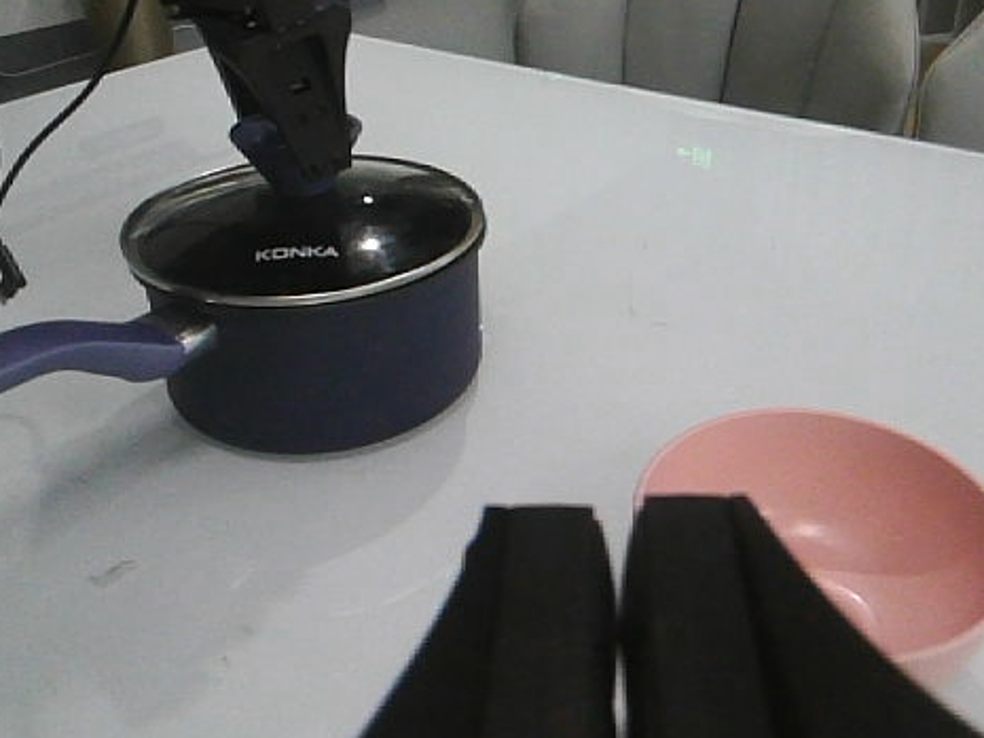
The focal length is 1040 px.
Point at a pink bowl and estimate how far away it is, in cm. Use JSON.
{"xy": [898, 533], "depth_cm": 41.9}
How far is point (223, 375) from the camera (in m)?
0.47
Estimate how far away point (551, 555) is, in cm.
9.9
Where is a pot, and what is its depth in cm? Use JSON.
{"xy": [314, 322], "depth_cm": 45.5}
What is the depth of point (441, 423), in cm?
52.1
